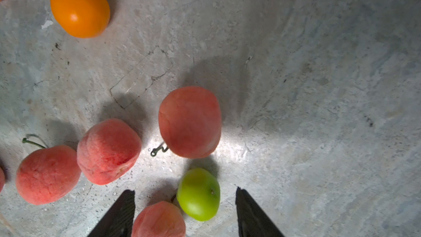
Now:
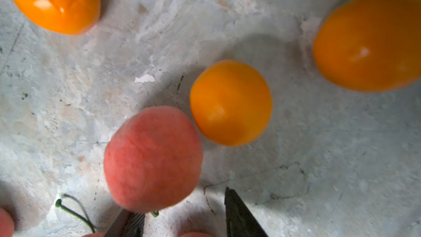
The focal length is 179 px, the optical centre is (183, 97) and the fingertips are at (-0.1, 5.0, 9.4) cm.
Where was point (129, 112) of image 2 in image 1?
[46, 52]
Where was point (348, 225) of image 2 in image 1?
[208, 81]
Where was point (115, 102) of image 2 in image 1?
[35, 49]
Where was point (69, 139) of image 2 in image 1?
[18, 89]
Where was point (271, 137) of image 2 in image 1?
[134, 34]
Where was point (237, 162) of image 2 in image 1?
[122, 61]
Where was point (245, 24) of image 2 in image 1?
out of view
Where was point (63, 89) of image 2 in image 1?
[3, 52]
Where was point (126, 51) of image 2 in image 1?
[30, 9]
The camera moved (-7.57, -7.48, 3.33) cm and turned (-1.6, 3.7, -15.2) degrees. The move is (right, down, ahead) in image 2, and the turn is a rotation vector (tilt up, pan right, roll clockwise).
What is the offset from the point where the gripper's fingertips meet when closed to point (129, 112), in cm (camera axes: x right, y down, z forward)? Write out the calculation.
In image 1: (46, 52)
Lens distortion: small
Corrected for the turn = (46, 52) rotated by (1.6, -3.7, 15.2) degrees = (44, 6)
Parallax in y = 6 - 112 = -106 px
Pixels from centre = 6 - 97 = -91 px
Depth = (focal length * move down - pixels from centre * move ahead) / parallax = (179 * (-7.48) - (-91) * 3.33) / (-106) = (-1338.92 - (-303.03)) / (-106) = -1035.89 / (-106) = 9.8 cm
Right of the camera = (x - centre x) * depth / focal length = (129 - 183) * 9.8 / 179 = -3.0 cm
Down from the camera = (y - centre y) * depth / focal length = (112 - 97) * 9.8 / 179 = 0.8 cm
From the fingertips = (right, down, depth) - fingertips = (-3.0, 0.8, 9.8) - (-0.1, 5.0, 9.4) = (-2.9, -4.2, 0.4) cm
Would the fingertips close on that exact spot? no
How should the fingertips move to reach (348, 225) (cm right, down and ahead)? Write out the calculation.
In image 1: (208, 81)
Lens distortion: small
Corrected for the turn = (208, 81) rotated by (1.6, -3.7, 15.2) degrees = (200, 82)
Parallax in x = 200 - 348 = -148 px
Pixels from centre = 200 - 183 = 17 px
Depth = (focal length * move right - pixels from centre * move ahead) / parallax = (179 * (-7.57) - 17 * 3.33) / (-148) = (-1355.03 - 56.61) / (-148) = -1411.64 / (-148) = 9.5 cm
Right of the camera ≈ 8.8 cm
Down from the camera ≈ 6.4 cm
From the fingertips = (right, down, depth) - fingertips = (8.8, 6.4, 9.5) - (-0.1, 5.0, 9.4) = (8.9, 1.4, 0.1) cm
Would the fingertips close on that exact spot? no
